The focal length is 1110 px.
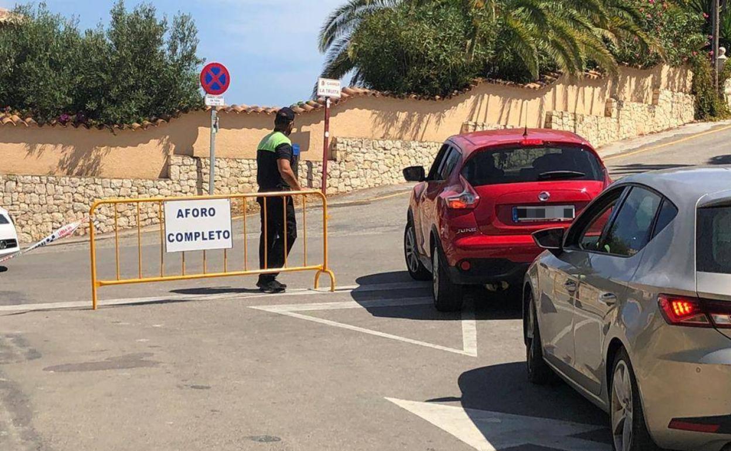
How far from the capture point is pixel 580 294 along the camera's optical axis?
630cm

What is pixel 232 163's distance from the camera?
82.7 feet

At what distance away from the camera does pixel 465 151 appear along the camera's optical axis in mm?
10758

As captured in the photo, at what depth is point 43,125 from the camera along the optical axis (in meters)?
23.7

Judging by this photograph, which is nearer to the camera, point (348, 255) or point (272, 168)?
point (272, 168)

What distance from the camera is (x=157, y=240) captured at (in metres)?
20.4

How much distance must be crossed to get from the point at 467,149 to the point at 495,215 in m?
0.86

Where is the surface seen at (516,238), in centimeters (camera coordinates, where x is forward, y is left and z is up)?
(1023, -139, -12)

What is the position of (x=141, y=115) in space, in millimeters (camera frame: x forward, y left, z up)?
(24656, 4958, 2443)

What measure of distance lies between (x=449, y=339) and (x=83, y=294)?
5.15 meters

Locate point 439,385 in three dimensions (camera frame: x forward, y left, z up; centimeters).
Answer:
(771, -51, -111)

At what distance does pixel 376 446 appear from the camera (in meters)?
6.14

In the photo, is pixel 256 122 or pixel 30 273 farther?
pixel 256 122

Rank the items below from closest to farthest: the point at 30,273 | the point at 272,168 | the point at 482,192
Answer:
the point at 482,192
the point at 272,168
the point at 30,273

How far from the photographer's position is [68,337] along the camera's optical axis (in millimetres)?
9734

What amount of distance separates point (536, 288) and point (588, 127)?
27.2 m

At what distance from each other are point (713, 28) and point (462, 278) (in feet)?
109

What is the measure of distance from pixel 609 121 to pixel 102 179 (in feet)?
57.7

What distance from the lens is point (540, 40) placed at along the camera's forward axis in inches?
1208

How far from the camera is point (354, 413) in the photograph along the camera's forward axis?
689 cm

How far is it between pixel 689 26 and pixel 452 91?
45.1 feet

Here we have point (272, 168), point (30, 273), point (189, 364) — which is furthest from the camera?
point (30, 273)
